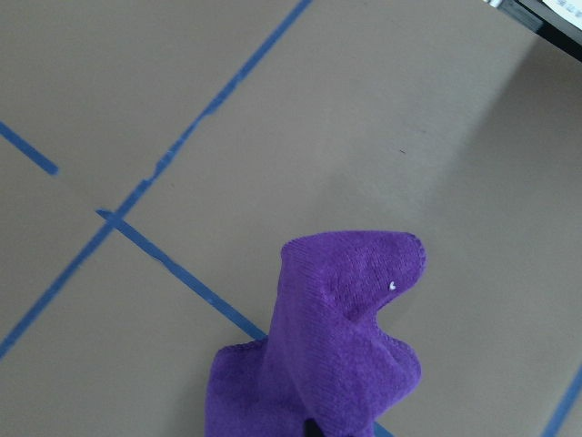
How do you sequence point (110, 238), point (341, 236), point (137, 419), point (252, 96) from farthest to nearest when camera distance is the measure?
point (252, 96), point (110, 238), point (137, 419), point (341, 236)

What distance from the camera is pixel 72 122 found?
40.0 cm

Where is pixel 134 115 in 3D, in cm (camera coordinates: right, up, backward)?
(-15.1, 9.7, -40.1)

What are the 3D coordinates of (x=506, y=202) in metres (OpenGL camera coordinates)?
(0.194, 0.013, -0.381)

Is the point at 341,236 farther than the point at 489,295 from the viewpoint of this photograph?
No

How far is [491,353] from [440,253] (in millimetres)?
93

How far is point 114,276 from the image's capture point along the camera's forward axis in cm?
36.7

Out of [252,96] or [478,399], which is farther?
[252,96]

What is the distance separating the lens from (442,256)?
37.1 centimetres

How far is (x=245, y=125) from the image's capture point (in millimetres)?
397

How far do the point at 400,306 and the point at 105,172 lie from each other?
0.960ft

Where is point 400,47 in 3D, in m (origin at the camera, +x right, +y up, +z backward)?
(0.107, 0.166, -0.413)

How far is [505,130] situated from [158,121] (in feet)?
1.073

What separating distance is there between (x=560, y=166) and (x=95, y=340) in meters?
0.442

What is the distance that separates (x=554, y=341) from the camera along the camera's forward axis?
35.6 centimetres

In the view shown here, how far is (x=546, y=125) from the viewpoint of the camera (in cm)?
39.6

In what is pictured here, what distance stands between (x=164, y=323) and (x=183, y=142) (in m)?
0.165

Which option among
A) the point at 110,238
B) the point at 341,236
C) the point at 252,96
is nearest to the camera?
the point at 341,236

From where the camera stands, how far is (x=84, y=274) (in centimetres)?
36.8

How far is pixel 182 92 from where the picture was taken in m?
0.406

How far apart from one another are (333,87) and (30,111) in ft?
0.959

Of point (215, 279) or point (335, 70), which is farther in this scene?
point (335, 70)

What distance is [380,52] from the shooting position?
413mm
